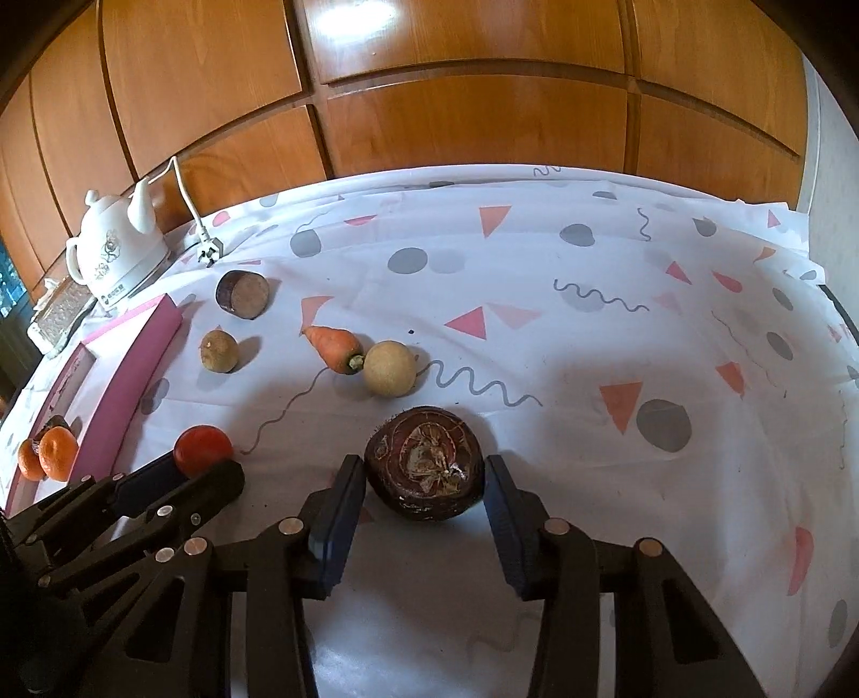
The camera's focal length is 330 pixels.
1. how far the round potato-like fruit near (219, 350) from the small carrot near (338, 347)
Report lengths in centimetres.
8.0
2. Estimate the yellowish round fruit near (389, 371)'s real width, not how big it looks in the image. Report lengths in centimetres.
2.5
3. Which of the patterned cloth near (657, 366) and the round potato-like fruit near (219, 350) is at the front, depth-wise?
patterned cloth
